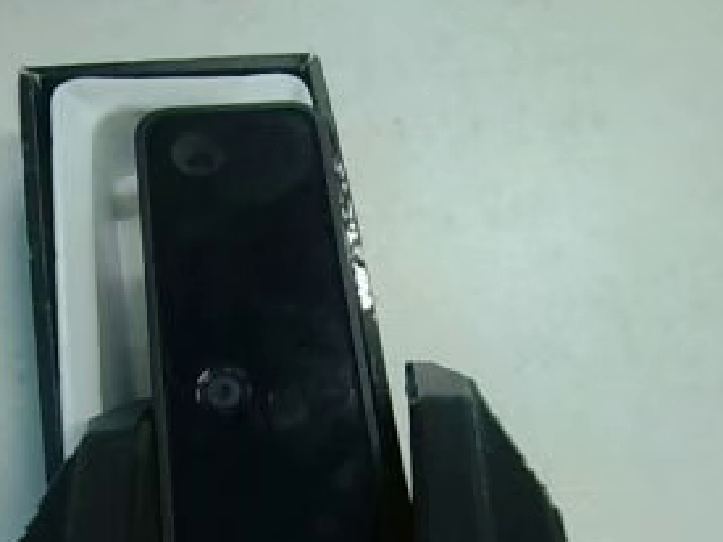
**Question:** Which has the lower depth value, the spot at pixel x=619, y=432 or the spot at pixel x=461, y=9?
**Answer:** the spot at pixel x=619, y=432

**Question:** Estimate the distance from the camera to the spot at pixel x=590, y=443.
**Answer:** 0.138 m

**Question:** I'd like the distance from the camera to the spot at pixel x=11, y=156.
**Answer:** 0.145 m

